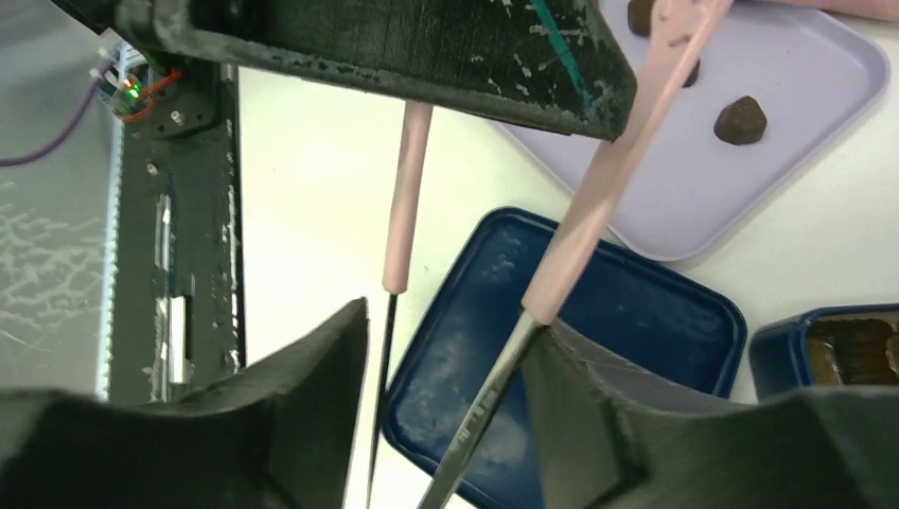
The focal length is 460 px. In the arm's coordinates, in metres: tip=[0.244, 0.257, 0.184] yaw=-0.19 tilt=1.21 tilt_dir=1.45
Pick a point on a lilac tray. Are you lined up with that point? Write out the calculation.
Lilac tray: pixel (785, 57)
Where the gripper would land, going straight down: (491, 360)
Error right in the image ~ 0.221 m
Error up in the image ~ 0.212 m
Image right, in the arm's axes = (cos(yaw), sin(yaw)) = (cos(-0.19), sin(-0.19)) = (0.982, -0.189)
Image up, in the arm's axes = (-sin(yaw), cos(yaw)) = (0.189, 0.982)
Move = error right * image right + error up * image up = 0.221 * (0.982, -0.189) + 0.212 * (0.189, 0.982) = (0.257, 0.166) m
Goal = tip + move = (0.244, 0.257) + (0.257, 0.166) = (0.501, 0.423) m
Distance to move = sqrt(0.257**2 + 0.166**2) = 0.306 m
Lined up (within 0.02 m)? 0.306 >= 0.02, so no
